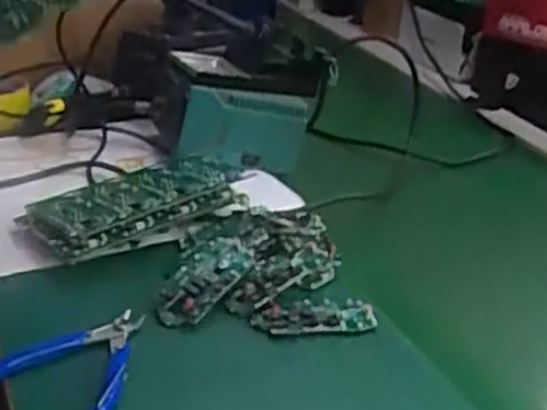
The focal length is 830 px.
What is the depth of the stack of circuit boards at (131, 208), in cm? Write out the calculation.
Edge pixels: (38, 240), (243, 172)
Physical size ≈ 20.3 cm
Size in the image = √((243 − 38)² + (240 − 172)²) = 216 px
Distance from the camera = focal length × physical size / size in the image = 830 × 20.3 / 216 = 78.0 cm
